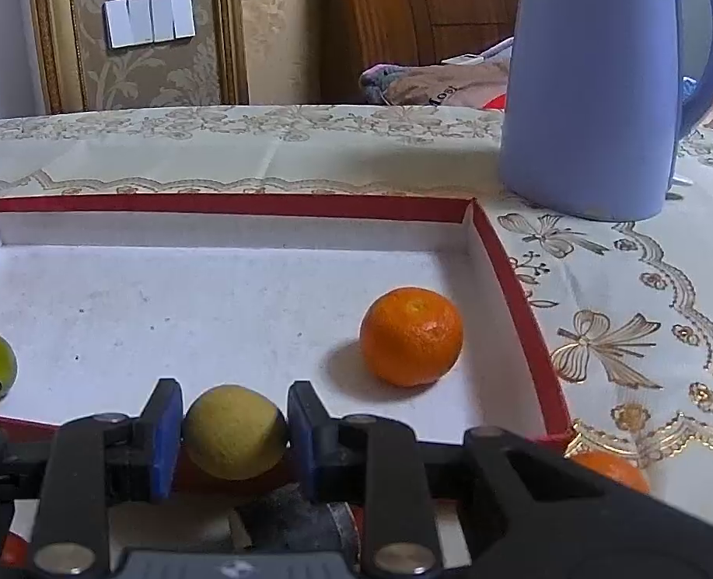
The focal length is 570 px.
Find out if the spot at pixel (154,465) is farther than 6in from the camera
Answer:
no
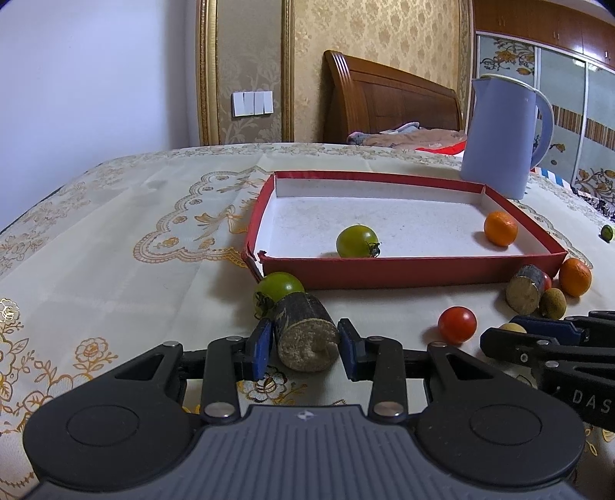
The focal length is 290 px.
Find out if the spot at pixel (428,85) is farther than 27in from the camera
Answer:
yes
